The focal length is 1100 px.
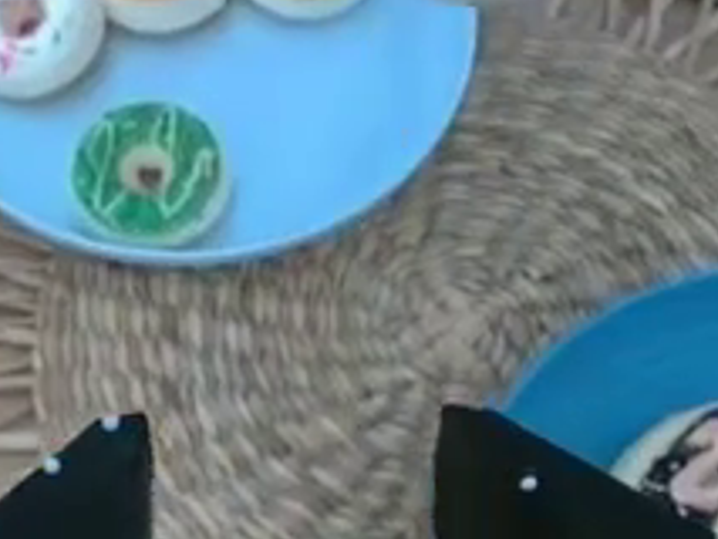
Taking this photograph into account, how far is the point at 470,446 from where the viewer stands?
99 millimetres

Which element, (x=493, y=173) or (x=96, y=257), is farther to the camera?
(x=493, y=173)

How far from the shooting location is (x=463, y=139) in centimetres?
36.2

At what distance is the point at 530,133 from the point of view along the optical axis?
0.366 m

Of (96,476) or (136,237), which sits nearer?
(96,476)

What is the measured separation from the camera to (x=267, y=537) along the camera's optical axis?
299 mm

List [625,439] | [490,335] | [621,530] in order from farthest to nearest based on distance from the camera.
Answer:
[490,335] > [625,439] > [621,530]

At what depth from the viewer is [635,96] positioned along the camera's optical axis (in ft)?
1.233

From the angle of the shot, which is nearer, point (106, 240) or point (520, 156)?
point (106, 240)

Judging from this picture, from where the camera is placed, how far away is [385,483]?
31.0 cm

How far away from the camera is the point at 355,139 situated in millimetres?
349

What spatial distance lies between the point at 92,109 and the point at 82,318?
72 millimetres

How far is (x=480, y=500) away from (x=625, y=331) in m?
0.221

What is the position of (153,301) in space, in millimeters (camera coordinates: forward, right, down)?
(325, -63, 10)

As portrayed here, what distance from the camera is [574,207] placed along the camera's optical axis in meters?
0.355

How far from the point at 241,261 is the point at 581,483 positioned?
0.230 meters

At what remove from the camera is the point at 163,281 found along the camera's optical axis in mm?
328

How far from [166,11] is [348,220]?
0.312 ft

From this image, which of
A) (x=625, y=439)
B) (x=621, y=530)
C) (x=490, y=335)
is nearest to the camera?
(x=621, y=530)

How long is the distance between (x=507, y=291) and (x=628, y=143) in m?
0.069

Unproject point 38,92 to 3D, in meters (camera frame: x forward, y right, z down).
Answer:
(0.337, -0.103, -0.057)

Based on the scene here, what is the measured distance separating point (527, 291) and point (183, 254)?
10.5 cm

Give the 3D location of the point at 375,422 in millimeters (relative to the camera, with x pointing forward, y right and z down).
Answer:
(317, 3, 44)
